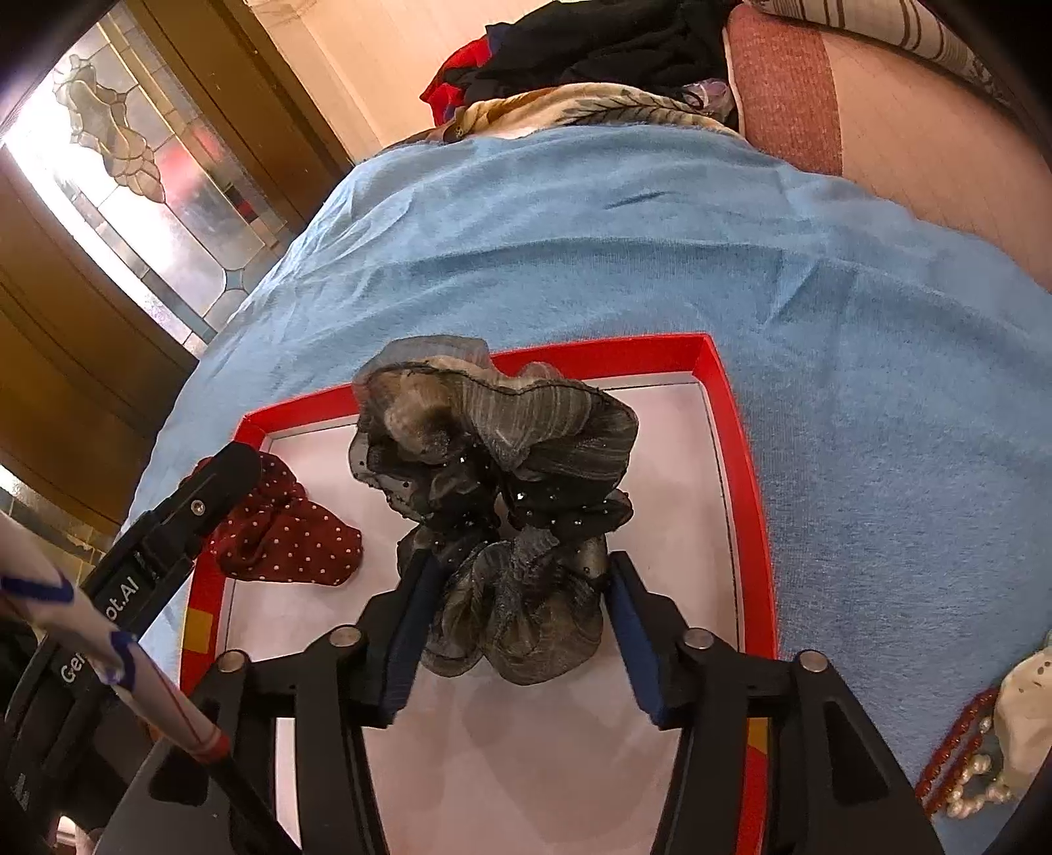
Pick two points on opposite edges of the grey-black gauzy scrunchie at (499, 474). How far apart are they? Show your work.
Real span: about 6.8 cm
Edges: (390, 503), (628, 520)
Apparent span = sqrt((628 - 390)^2 + (520 - 503)^2) = 239 px
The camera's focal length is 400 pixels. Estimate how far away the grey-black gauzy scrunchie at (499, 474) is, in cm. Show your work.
Distance from the camera = focal length * real span / apparent span = 400 * 6.8 / 239 = 11.4 cm
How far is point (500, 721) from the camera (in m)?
0.120
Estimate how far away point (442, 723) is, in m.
0.124
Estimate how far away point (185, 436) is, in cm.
30.4
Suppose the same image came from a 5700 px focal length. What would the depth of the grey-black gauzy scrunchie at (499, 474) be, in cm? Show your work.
Distance from the camera = focal length * real span / apparent span = 5700 * 6.8 / 239 = 162.2 cm
